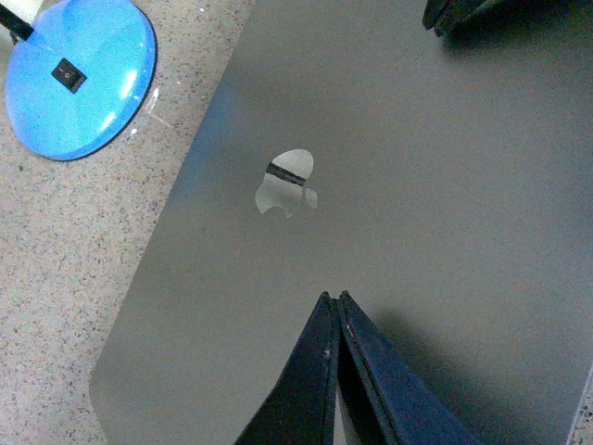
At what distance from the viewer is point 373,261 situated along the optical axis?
4.54 inches

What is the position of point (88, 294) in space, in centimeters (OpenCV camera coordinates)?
(-14.0, 4.4, 24.7)

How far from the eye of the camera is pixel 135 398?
204 millimetres

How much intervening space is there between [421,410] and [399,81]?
111mm

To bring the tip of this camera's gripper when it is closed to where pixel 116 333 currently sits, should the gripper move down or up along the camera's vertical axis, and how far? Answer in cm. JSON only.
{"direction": "down", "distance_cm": 4.2}

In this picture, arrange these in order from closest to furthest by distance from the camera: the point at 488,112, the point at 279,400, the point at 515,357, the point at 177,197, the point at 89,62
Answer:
the point at 279,400 → the point at 515,357 → the point at 488,112 → the point at 177,197 → the point at 89,62

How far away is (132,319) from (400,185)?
0.585ft

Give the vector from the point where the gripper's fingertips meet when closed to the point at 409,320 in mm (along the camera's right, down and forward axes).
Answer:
(22, 4, 1)

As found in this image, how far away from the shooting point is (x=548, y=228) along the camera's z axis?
90 millimetres

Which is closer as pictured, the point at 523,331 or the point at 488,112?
the point at 523,331

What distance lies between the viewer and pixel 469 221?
10.1cm

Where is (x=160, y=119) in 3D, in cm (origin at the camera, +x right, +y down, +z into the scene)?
(-9.5, -7.7, 25.9)

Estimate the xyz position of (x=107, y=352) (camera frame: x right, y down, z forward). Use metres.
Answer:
(-0.114, 0.075, 0.221)

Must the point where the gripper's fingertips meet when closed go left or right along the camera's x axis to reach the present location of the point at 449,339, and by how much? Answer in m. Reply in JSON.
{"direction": "right", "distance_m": 0.031}

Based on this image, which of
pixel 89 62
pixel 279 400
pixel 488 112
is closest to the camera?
pixel 279 400

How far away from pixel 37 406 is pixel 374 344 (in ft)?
0.875

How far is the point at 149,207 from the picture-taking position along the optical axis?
24.5 cm

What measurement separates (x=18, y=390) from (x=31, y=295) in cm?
6.4

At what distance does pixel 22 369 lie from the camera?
25.2 centimetres

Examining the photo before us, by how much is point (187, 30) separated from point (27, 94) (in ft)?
0.430

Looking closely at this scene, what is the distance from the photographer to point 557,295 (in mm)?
85

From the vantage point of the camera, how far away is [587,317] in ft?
0.265

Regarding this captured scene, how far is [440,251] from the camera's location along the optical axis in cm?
10.3

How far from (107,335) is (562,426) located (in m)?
0.239

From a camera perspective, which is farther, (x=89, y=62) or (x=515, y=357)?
(x=89, y=62)

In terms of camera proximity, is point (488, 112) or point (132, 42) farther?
point (132, 42)

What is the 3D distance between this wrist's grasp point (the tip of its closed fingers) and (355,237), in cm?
3.0
